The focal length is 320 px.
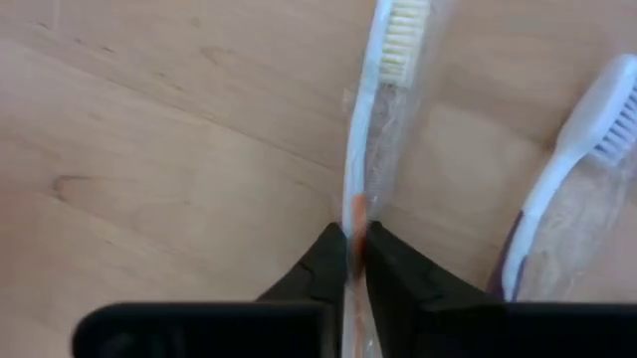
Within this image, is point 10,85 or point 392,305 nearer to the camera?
point 392,305

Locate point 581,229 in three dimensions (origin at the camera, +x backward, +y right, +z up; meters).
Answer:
(-0.091, 0.075, -0.014)

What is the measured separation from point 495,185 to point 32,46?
0.152 meters

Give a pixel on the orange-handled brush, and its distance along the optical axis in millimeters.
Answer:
(360, 127), 91 millimeters

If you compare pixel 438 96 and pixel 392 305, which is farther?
pixel 438 96

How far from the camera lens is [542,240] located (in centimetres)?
9.3

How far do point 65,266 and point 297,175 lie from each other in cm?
8.7

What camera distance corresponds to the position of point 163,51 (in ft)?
0.327

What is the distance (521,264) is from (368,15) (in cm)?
8.4

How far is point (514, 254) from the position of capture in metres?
0.090

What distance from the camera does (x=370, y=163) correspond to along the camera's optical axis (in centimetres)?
9.5

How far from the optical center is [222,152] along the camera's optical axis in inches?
4.00

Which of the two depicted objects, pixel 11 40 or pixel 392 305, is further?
pixel 11 40

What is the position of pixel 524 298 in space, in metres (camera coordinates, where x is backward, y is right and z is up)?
(-0.095, 0.061, -0.035)

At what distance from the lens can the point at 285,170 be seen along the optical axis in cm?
10.1

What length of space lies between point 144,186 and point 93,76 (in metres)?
0.039

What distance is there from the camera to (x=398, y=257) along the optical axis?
78mm

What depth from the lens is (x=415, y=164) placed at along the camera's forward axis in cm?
9.6
